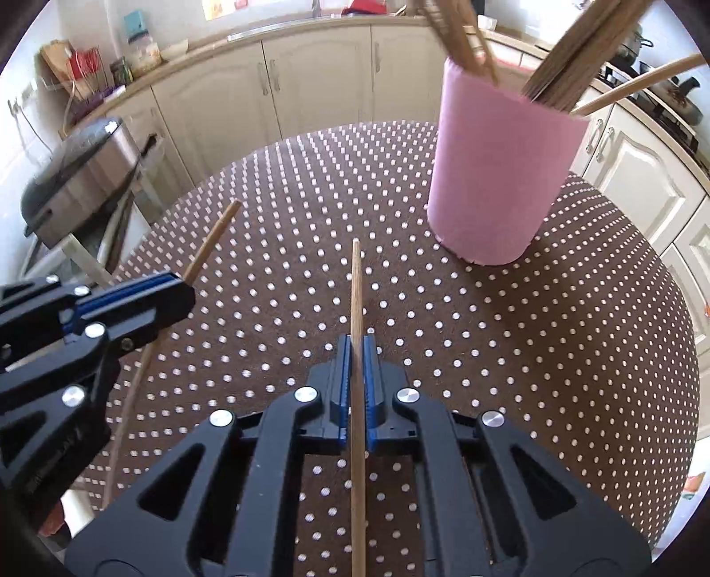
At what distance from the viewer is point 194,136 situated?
0.86 m

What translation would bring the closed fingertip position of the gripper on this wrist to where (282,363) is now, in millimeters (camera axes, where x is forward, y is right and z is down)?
(12, -41, 13)

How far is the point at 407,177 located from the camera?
222mm

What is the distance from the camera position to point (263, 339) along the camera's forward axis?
14.9 cm

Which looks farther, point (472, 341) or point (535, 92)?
point (472, 341)

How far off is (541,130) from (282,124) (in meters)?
1.15

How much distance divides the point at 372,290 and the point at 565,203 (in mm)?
213

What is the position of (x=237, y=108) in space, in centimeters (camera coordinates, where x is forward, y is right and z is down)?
(86.1, -46.4, -65.0)

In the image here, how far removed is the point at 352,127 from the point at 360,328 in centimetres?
24.2

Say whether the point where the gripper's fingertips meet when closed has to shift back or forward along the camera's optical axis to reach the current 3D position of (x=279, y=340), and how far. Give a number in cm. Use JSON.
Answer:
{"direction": "forward", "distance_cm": 2.0}

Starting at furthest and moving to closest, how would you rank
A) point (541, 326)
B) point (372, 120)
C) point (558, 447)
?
point (372, 120) > point (541, 326) > point (558, 447)

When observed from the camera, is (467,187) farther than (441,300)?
No

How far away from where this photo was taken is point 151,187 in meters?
0.70

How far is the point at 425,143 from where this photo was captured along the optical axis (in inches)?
9.94

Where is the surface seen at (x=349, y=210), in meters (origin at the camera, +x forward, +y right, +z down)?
(0.201, -0.005, -0.048)

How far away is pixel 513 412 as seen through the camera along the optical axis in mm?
119

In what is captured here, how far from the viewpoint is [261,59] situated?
0.74 m

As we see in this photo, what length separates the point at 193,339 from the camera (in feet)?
0.49

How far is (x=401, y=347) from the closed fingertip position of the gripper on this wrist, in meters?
0.03

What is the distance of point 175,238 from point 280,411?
0.20 m

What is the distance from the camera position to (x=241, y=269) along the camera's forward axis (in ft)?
0.58

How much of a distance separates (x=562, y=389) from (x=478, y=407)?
0.06 metres

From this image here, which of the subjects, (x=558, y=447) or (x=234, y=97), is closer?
(x=558, y=447)

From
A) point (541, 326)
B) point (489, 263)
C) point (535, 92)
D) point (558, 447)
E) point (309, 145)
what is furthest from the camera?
point (309, 145)

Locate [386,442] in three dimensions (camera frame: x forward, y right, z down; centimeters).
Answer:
(6.5, 0.9, 4.6)

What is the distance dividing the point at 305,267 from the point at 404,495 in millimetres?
147

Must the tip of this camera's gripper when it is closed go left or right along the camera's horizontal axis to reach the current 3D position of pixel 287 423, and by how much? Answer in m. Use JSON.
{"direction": "left", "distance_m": 0.019}
